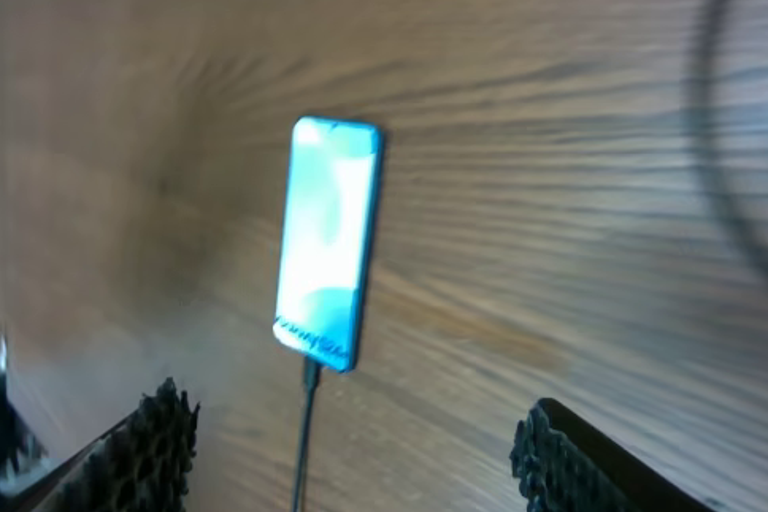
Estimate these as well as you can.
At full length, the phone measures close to 157mm.
